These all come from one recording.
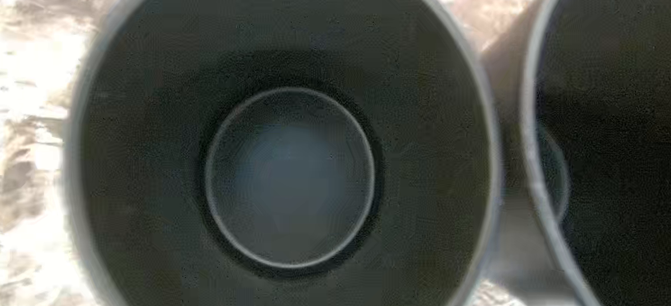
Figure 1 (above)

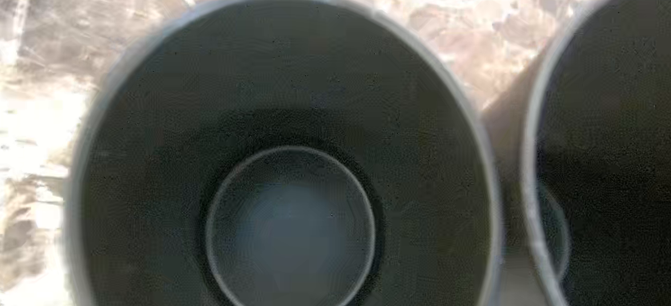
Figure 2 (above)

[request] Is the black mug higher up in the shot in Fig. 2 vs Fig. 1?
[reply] No
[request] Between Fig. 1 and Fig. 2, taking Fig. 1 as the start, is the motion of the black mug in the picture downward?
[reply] Yes
